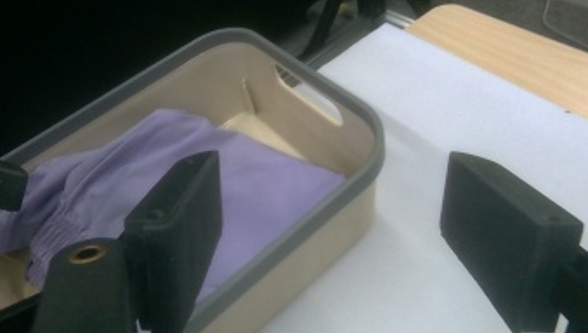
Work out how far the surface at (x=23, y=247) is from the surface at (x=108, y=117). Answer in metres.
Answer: Roughly 0.115 metres.
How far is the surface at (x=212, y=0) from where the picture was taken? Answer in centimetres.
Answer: 112.6 centimetres from the camera.
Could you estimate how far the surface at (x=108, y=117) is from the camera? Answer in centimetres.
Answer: The camera is 29.3 centimetres from the surface at (x=108, y=117).
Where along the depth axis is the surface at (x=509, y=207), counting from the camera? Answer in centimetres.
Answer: The camera is 7.5 centimetres from the surface at (x=509, y=207).
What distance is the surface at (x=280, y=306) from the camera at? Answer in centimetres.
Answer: 24.6 centimetres from the camera.
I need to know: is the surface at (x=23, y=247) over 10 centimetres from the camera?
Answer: yes
